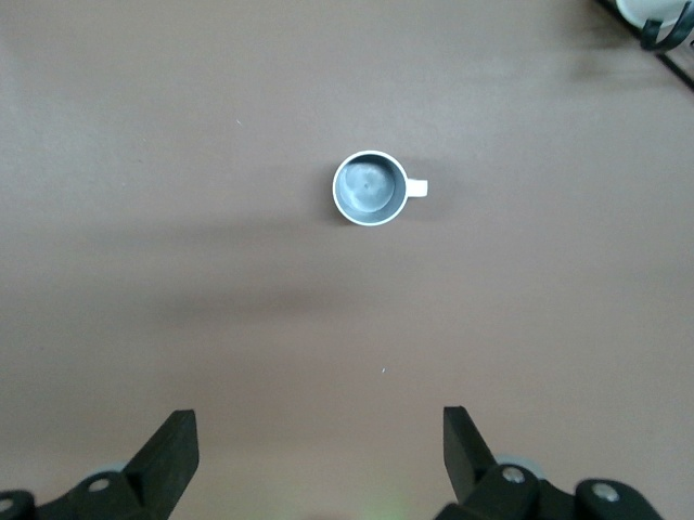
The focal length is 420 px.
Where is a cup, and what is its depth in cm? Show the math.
Location: (372, 184)
Edge pixels: (353, 223), (396, 160)
Span in pixels = √((396 - 353)² + (223 - 160)²) = 76 px
Actual span ≈ 9.1 cm
Depth = focal length × actual span / span in pixels = 420 × 9.1 / 76 = 50.3 cm
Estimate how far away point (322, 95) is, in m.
0.53
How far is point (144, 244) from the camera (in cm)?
57.2
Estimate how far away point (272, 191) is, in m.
0.56
